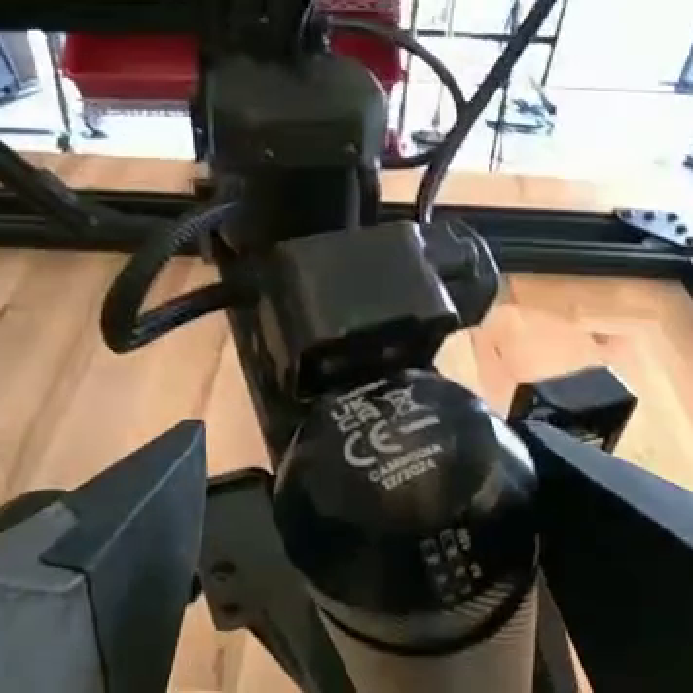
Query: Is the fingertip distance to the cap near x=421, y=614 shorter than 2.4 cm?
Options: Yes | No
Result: No
